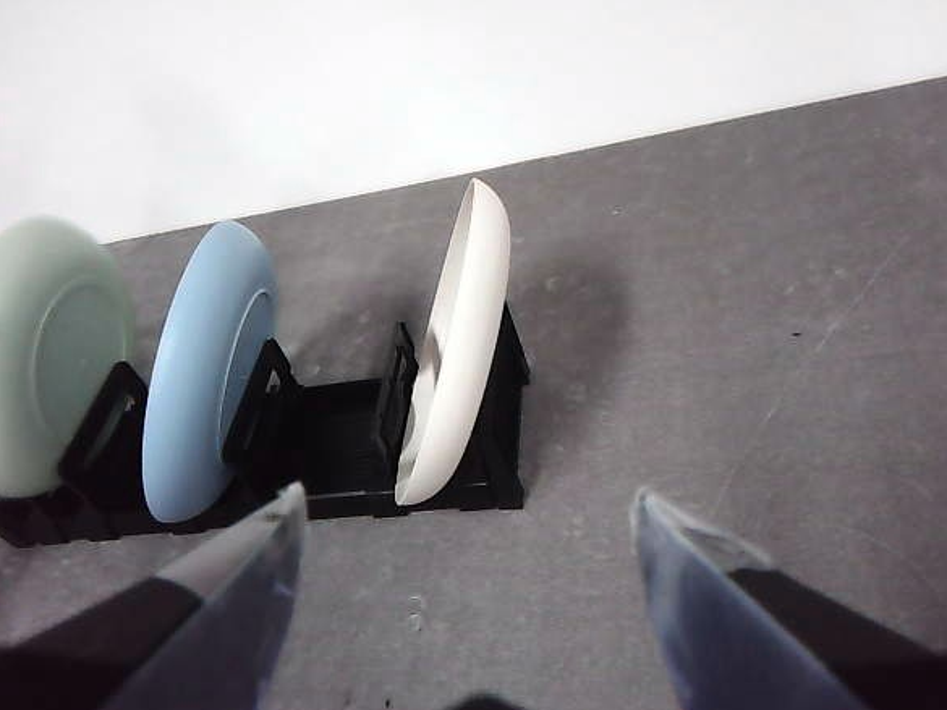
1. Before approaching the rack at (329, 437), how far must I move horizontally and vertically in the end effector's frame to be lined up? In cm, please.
It's 10.7 cm left and 17.4 cm down in the gripper's frame.
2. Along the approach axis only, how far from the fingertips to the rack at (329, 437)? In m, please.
Estimated 0.378 m.
